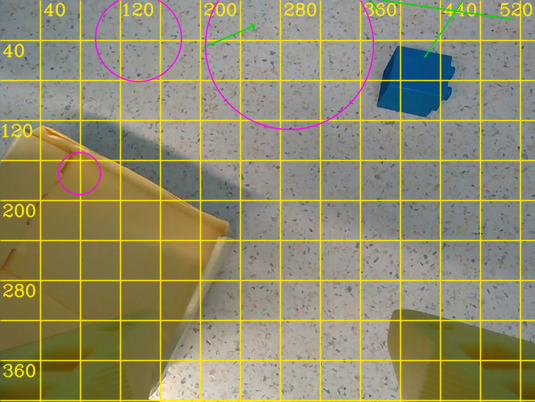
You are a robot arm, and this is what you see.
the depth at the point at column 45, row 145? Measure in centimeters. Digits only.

22.6

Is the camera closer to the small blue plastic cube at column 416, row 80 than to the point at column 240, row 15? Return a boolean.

True

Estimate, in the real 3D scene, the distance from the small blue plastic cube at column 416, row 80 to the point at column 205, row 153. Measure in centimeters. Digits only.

15.8

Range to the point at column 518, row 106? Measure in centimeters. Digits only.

24.8

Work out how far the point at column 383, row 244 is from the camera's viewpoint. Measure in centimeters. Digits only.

23.3

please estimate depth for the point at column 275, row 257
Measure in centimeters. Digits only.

23.5

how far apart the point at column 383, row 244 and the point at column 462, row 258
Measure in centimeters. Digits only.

5.5

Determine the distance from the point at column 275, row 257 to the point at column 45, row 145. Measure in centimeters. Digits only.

17.9

